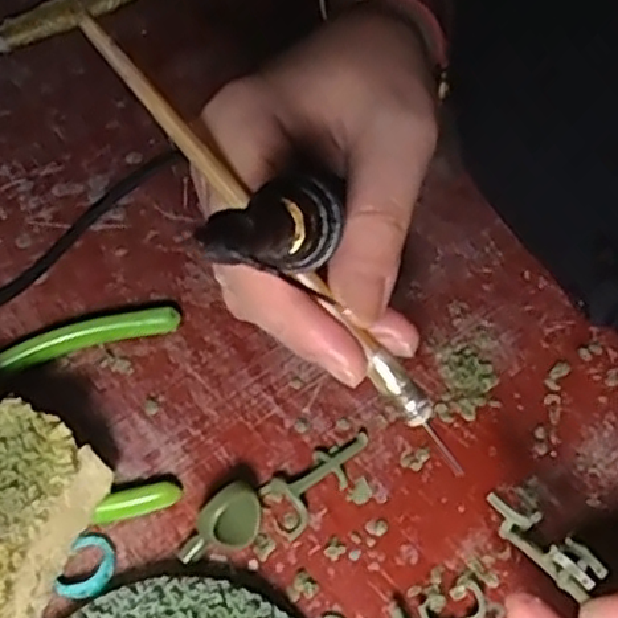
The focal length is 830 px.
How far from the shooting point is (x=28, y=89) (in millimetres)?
410

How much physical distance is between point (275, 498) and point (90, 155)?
19.0cm

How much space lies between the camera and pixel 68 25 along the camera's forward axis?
43.0 centimetres

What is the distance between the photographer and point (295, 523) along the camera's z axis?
0.283 metres

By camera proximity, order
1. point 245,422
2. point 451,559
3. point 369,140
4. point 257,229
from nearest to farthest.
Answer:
point 257,229
point 369,140
point 451,559
point 245,422

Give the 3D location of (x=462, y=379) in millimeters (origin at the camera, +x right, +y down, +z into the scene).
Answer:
(57, 26, 311)

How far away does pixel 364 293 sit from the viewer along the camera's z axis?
0.228 meters

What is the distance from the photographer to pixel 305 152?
0.248 meters

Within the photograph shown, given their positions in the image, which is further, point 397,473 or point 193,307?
point 193,307

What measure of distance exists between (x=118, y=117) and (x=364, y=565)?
24.4 centimetres

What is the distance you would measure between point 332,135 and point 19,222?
0.178 metres

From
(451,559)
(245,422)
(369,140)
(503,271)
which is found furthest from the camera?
(503,271)

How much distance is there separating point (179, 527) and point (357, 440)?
69 millimetres

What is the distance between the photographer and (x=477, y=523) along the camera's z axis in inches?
11.10

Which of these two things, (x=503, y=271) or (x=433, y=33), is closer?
(x=433, y=33)

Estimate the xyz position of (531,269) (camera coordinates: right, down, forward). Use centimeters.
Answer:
(9.0, -1.6, 34.1)

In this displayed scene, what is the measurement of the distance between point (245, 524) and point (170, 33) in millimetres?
277

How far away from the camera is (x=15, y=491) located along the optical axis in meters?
0.245

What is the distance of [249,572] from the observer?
10.83 inches

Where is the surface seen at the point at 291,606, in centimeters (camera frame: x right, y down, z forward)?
(-0.6, 9.6, 26.7)

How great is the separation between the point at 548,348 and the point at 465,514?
7.6 cm

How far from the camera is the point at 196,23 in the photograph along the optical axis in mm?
441

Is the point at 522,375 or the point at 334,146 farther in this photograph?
the point at 522,375
